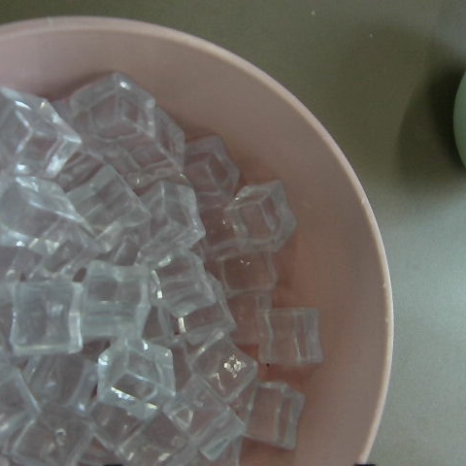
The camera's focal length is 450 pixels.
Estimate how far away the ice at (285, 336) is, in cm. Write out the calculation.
Real span ~ 2.6 cm
Edge pixels: (260, 337), (319, 335)
Apparent span = sqrt((319 - 260)**2 + (337 - 335)**2) = 59 px
Depth = focal length * real span / apparent span = 450 * 2.6 / 59 = 19.8 cm
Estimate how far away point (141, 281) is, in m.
0.18
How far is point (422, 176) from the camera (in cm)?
31.4
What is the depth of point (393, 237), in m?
0.30
